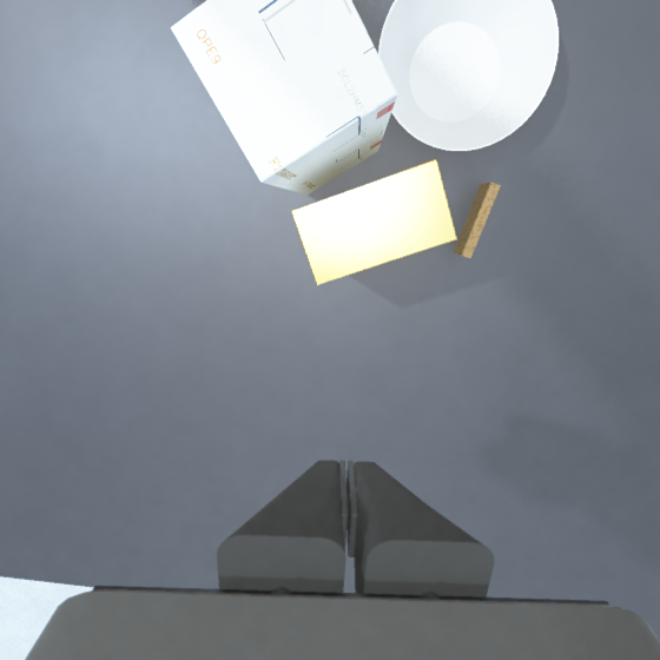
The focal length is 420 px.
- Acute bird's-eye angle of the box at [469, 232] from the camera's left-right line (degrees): 72
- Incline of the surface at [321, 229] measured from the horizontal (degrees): 0
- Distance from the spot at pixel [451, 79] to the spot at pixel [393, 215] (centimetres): 16
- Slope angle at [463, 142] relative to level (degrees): 59
